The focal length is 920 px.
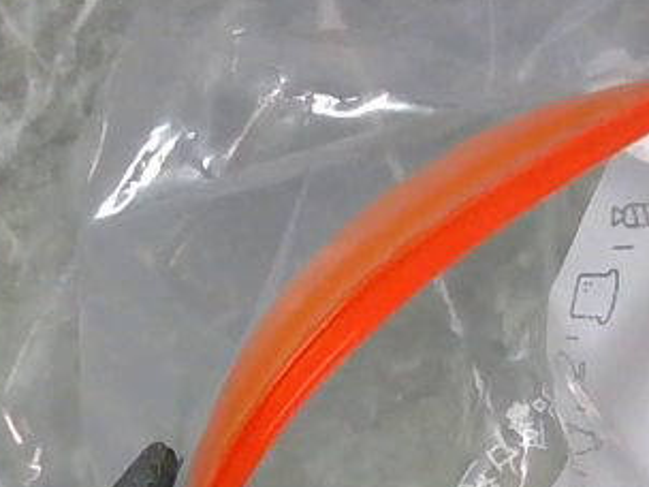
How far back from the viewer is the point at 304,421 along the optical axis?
329 mm

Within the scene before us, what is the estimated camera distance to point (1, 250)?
13.29 inches

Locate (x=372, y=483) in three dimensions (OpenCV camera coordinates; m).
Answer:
(0.017, 0.086, 0.326)

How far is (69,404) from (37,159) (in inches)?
3.72

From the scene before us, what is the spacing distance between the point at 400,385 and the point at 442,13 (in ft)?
0.469

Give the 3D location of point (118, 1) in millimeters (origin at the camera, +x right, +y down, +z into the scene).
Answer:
(-81, -93, 363)

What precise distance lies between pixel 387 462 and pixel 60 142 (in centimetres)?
17.1

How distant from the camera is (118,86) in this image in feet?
1.164

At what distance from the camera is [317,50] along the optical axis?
0.364 meters

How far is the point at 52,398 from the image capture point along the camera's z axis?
0.326m

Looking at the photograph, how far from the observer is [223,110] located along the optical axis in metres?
0.357

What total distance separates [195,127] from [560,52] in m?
0.141

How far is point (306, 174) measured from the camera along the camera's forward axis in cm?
35.6

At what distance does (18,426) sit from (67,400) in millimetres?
20

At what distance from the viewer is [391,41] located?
366mm

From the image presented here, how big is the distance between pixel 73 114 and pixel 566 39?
0.189 meters

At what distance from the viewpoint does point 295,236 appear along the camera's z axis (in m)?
0.352

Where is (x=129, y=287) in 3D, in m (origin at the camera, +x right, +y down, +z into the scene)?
(-0.073, 0.016, 0.338)
